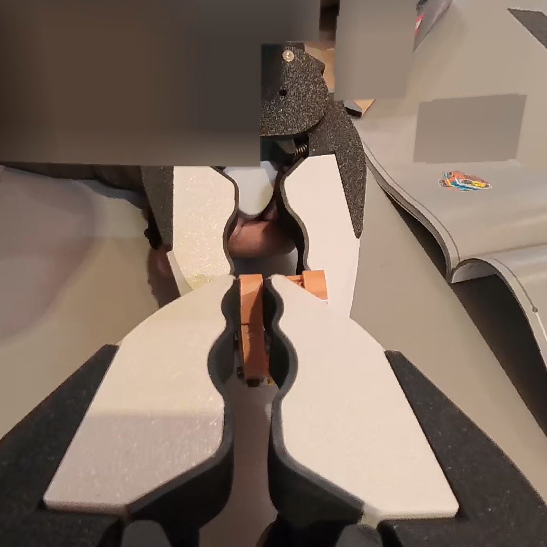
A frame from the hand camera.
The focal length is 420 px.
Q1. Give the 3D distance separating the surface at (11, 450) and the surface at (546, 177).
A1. 40.8 cm or so.

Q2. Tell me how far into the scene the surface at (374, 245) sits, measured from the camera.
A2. Roughly 30.7 cm from the viewpoint.

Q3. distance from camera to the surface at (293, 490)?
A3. Maybe 6.8 cm.

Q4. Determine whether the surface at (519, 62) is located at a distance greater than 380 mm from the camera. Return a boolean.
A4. true

